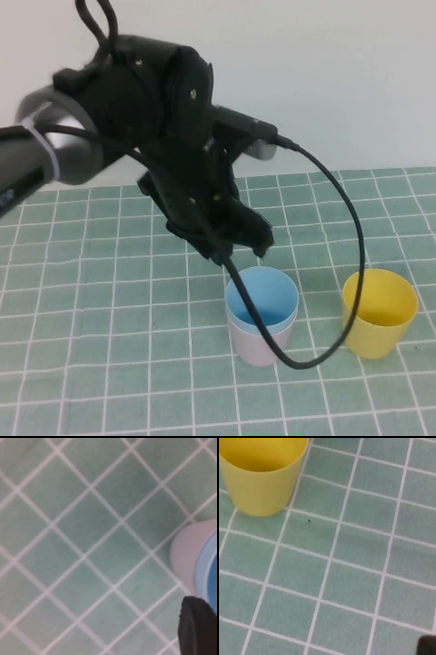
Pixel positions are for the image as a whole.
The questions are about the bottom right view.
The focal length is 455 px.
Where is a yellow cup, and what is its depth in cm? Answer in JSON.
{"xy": [259, 453], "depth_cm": 43.0}
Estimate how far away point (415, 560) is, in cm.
41.6
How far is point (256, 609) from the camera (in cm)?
38.9
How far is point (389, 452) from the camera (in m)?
0.471
